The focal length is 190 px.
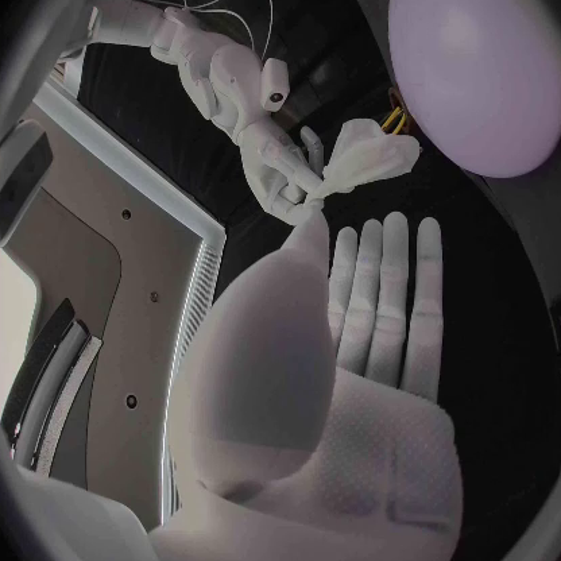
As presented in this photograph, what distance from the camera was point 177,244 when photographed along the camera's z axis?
1337mm

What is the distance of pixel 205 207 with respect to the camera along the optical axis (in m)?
1.576

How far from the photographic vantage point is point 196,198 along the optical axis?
4.939 ft

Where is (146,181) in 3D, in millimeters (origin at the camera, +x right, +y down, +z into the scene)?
(-1094, -628, 1179)

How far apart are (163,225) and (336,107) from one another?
1.423 meters

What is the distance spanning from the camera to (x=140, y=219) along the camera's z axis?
1141mm

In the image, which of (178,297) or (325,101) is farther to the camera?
(178,297)

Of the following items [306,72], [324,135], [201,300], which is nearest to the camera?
[306,72]

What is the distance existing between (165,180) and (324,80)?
1346mm

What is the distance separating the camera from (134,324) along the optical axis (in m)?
1.021

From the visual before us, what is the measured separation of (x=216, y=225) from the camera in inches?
64.01

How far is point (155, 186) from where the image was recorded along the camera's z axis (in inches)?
48.66

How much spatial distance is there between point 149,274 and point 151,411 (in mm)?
775

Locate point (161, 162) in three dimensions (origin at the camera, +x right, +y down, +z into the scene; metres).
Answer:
(-0.990, -0.762, 1.209)

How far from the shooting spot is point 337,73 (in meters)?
0.765

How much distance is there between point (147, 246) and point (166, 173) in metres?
0.535

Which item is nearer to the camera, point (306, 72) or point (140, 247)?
point (306, 72)
